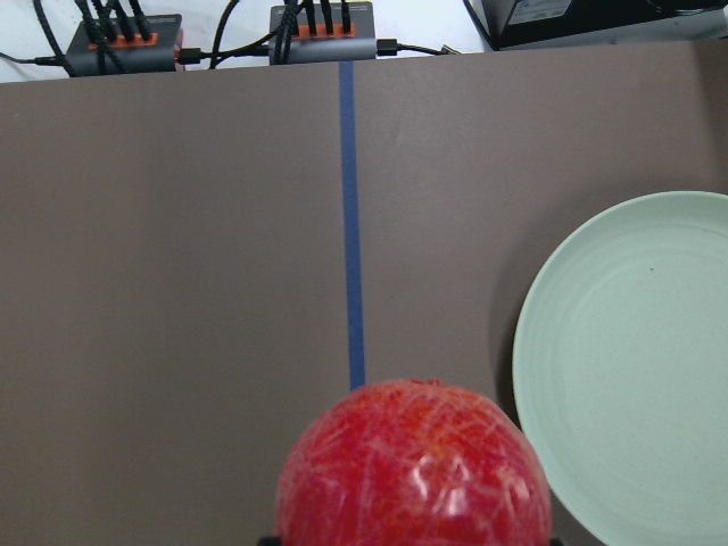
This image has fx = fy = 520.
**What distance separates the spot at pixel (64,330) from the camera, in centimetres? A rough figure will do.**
34 cm

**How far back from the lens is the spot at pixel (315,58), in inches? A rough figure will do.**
18 in

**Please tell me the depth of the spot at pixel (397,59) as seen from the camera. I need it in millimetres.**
381 mm

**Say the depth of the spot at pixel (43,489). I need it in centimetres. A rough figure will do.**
33 cm

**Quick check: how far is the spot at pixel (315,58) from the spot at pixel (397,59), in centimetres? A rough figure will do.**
10 cm

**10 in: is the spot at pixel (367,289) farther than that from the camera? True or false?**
true

